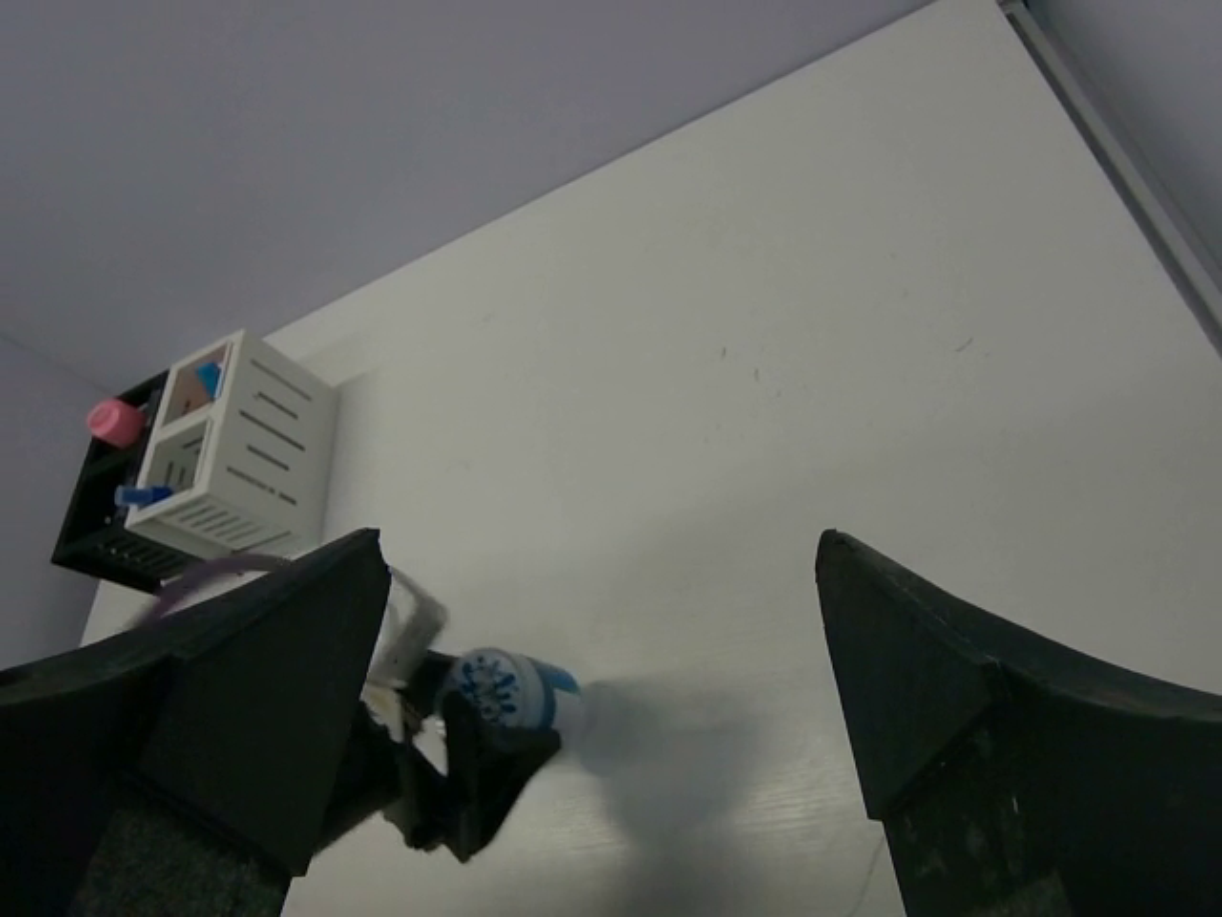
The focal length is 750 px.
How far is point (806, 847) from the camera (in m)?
0.42
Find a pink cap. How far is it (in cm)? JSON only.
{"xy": [117, 421], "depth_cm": 73.5}
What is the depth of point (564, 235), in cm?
76.5
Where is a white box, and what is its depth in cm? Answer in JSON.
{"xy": [243, 453], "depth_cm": 68.1}
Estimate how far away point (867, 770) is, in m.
0.12
